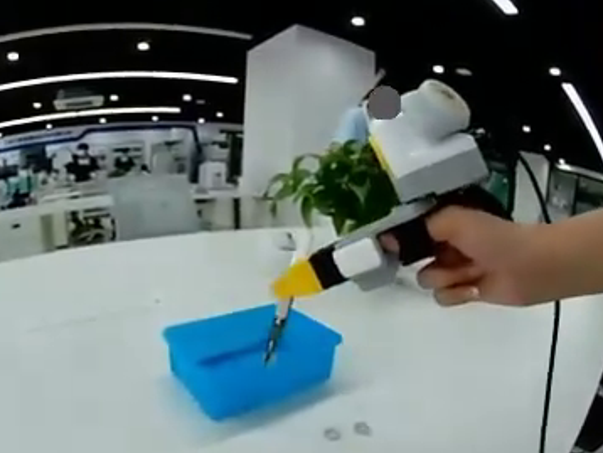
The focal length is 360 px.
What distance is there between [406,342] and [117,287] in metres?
0.54

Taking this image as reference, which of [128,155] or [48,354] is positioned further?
[128,155]

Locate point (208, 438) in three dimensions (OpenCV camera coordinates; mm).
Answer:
(-80, 183, 262)

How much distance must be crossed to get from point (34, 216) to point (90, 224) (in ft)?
6.69

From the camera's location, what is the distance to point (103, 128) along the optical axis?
15.132 feet

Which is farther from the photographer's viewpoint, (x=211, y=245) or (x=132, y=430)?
(x=211, y=245)

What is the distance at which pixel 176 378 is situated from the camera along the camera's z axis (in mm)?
350

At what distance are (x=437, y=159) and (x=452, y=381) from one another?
31.1 centimetres

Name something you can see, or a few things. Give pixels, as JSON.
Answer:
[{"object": "container", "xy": [251, 362]}]

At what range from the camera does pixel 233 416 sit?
296 mm

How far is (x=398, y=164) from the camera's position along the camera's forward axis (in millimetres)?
223

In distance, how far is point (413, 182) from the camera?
22.1 centimetres

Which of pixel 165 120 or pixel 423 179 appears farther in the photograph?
pixel 165 120

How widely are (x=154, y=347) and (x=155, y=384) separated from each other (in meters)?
0.09

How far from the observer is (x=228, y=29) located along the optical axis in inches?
131.81

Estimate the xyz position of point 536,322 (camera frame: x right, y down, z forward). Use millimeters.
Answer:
(518, 165, 633)

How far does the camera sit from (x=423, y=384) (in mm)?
382

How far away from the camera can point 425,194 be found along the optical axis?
0.22m
